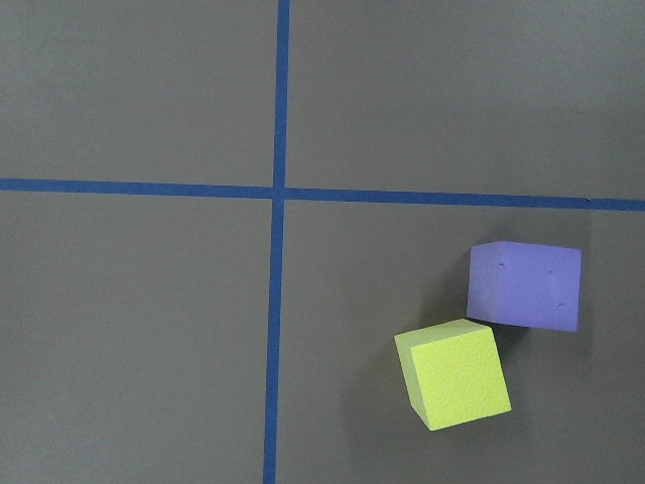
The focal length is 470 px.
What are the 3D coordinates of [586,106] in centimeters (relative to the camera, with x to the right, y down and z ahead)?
(22.9, -12.0, 40.6)

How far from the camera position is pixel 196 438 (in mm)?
380

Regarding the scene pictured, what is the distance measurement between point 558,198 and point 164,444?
388 mm

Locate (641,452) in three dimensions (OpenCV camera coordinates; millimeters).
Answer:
(273, 178, 397)

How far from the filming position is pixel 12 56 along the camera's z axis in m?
0.385

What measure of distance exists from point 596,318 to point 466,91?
0.224 metres

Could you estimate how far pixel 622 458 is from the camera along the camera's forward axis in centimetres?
39.6

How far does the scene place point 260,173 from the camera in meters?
0.391

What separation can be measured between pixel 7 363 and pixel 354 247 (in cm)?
29.6

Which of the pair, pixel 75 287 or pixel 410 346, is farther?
pixel 75 287

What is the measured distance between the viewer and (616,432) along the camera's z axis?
1.302 feet

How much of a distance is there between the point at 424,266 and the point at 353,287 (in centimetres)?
6.3

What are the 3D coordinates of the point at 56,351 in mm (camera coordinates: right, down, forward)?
(-215, 87, 378)

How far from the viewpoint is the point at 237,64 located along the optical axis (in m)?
0.394

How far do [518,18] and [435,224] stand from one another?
0.639 ft

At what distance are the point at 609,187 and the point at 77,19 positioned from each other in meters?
0.474

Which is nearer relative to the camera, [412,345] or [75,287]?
[412,345]

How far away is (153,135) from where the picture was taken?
0.388m

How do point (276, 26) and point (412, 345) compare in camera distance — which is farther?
point (276, 26)

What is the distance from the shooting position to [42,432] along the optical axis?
37.5cm

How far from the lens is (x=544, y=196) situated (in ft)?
1.318
